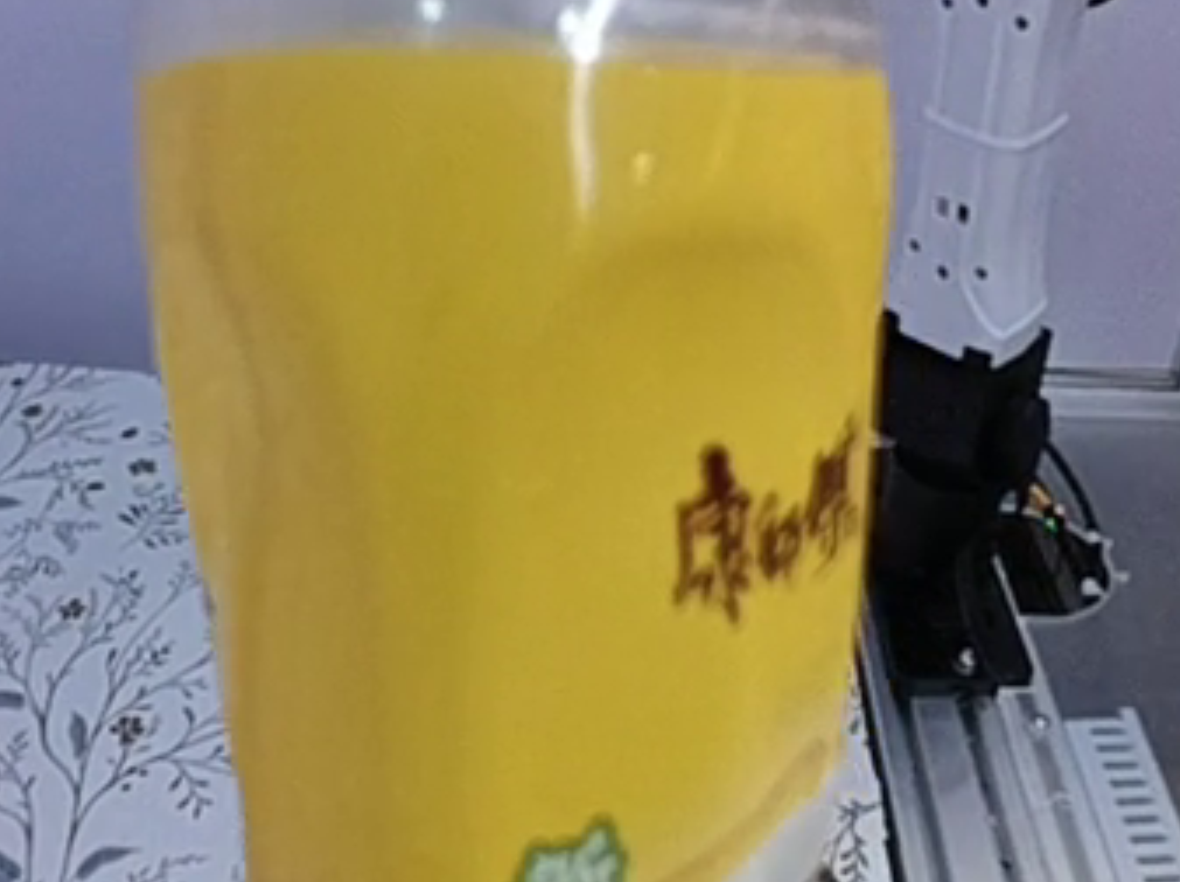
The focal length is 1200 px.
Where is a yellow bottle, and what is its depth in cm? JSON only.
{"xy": [523, 502], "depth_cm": 4.6}
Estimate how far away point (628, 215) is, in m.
0.05
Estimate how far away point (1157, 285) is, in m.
0.74
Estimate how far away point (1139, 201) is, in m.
0.72
